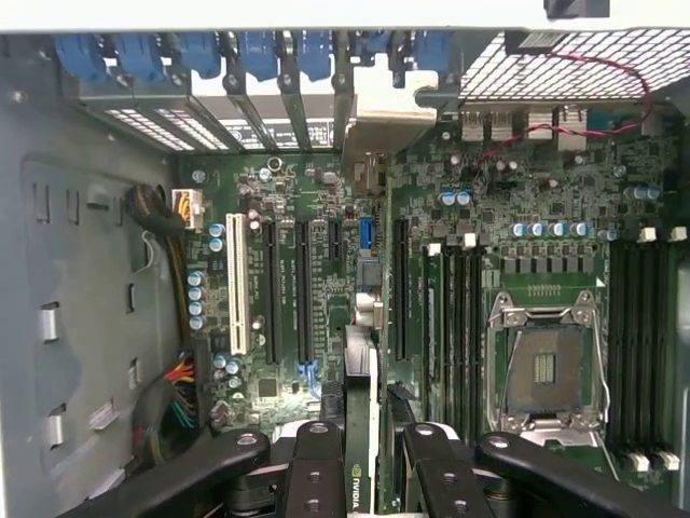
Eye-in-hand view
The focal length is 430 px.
### Let me know the depth of the spot at (71, 329). [centimetres] Round it. Return JSON.
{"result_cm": 16}

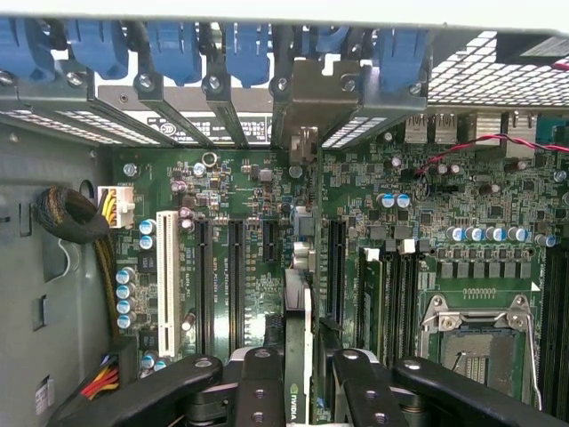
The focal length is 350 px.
### Let me know the depth of the thin dark gpu card at (299, 338). [centimetres] Round it. Return JSON.
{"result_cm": 13}

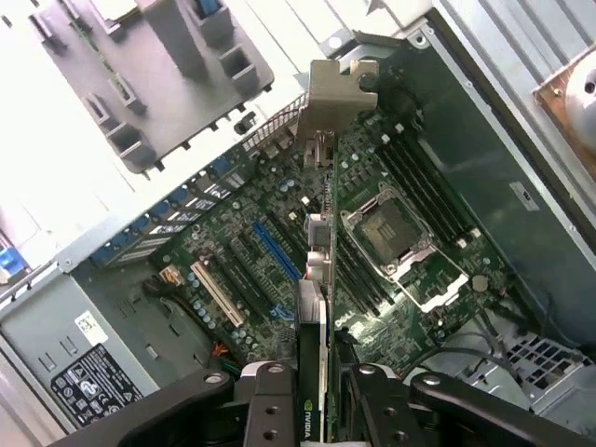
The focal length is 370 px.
### Let me know the depth of the spot at (490, 346). [centimetres] Round it. Return JSON.
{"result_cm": 44}

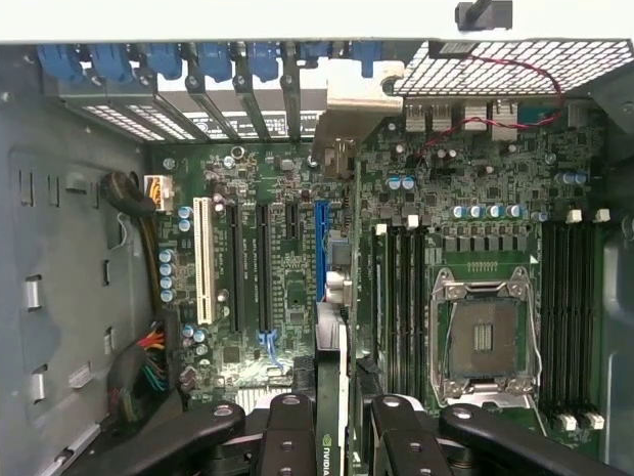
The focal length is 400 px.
### Let me know the depth of the empty CPU socket at (487, 336). [centimetres] Round it. Return JSON.
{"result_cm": 29}

